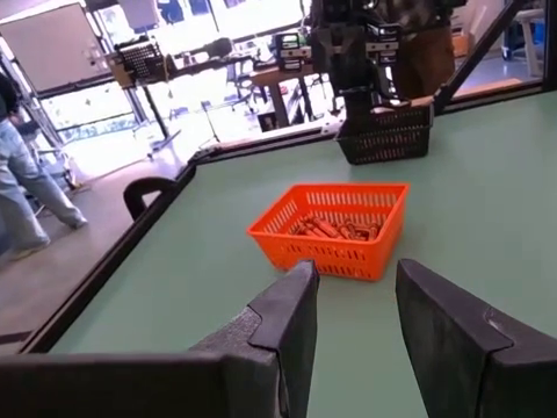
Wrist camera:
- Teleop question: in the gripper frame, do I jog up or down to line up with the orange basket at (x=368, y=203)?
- Down.
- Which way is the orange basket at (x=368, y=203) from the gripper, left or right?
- Right.
